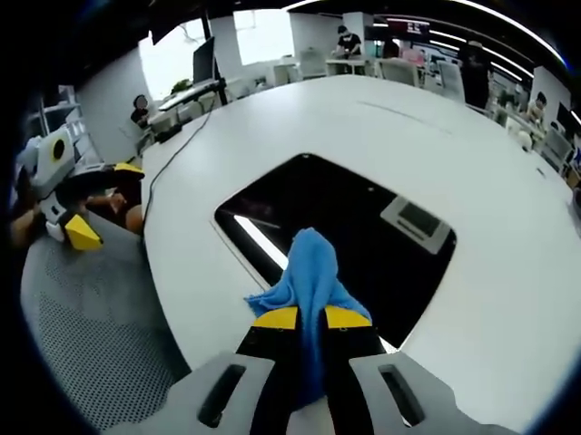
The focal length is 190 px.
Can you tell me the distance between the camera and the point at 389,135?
287 mm

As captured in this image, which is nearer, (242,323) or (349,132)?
(242,323)

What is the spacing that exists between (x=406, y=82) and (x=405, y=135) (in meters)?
1.746

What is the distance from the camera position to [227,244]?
0.570ft

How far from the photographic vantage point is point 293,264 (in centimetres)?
11.9

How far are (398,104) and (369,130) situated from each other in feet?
0.856

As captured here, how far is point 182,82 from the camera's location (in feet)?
5.383

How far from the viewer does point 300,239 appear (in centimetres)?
12.7

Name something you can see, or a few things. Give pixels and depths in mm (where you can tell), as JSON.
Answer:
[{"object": "dark rectangular mirror", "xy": [335, 226]}, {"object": "mesh chair", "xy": [82, 335]}, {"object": "blue cleaning cloth", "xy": [309, 277], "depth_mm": 112}, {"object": "white round table", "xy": [490, 272]}]

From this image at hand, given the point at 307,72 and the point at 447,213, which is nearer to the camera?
the point at 447,213

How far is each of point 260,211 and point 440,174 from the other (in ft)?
0.790

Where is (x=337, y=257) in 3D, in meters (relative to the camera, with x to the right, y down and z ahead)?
(0.028, 0.029, 0.148)

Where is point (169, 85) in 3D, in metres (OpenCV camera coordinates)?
(-2.742, -2.829, 2.489)

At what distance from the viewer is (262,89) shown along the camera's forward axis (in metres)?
3.598

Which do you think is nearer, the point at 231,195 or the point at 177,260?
the point at 177,260

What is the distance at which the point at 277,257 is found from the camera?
0.508 ft

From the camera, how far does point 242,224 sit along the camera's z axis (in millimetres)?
183

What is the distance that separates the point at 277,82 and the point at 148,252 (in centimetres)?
450.8
